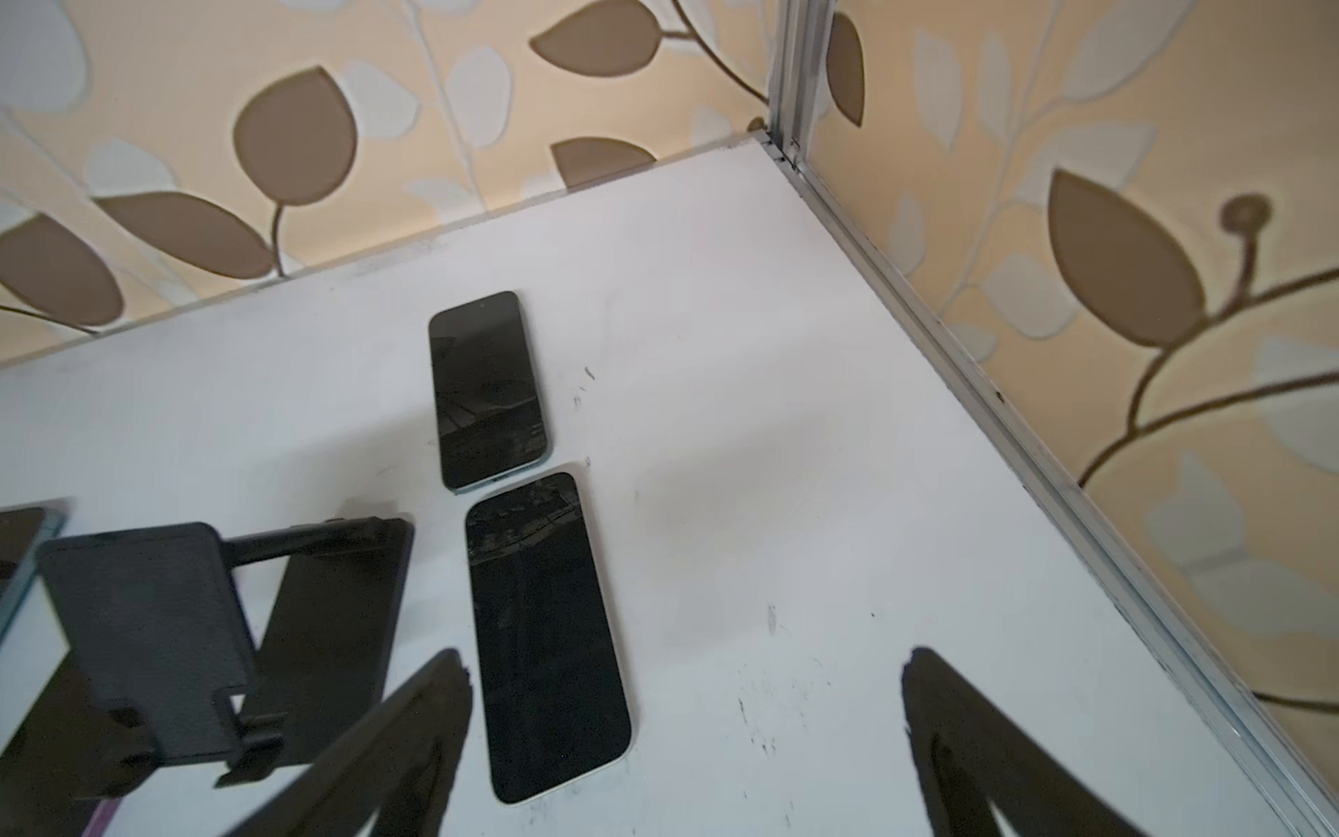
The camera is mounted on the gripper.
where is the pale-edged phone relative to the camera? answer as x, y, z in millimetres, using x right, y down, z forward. [-74, 117, 258]
